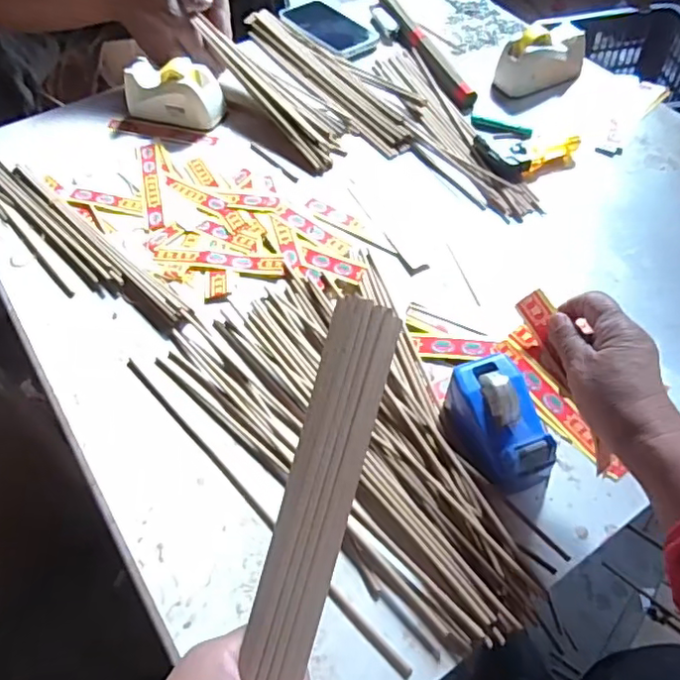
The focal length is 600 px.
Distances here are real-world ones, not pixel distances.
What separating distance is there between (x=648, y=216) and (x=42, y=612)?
2.998 ft

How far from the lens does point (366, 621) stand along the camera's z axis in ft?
1.353

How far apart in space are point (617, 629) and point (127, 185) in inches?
32.86

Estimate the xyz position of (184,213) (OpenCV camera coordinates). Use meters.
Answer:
(-0.167, -0.136, 0.660)

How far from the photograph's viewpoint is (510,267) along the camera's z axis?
0.604 m

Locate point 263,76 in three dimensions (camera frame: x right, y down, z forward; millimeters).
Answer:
(-97, -333, 775)

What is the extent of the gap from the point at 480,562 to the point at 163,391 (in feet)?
0.990

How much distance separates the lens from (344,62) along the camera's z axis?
0.804 metres

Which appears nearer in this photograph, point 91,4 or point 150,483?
point 150,483

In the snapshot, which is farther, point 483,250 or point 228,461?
point 483,250

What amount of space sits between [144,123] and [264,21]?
25.4 centimetres

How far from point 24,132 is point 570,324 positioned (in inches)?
27.38

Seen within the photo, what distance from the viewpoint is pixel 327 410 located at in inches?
10.97

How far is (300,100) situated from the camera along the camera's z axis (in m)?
0.770

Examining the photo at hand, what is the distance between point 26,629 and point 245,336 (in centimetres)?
57.3

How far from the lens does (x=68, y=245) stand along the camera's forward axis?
63.6 cm

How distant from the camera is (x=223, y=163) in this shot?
0.705 m

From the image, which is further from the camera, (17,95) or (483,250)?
(17,95)

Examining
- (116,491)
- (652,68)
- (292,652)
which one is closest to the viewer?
(292,652)

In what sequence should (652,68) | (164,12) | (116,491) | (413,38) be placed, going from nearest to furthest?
(116,491) → (164,12) → (413,38) → (652,68)

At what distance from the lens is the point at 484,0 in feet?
2.987

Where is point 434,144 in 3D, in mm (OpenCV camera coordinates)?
(113, -232, 711)

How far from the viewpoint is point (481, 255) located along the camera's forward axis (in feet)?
2.007
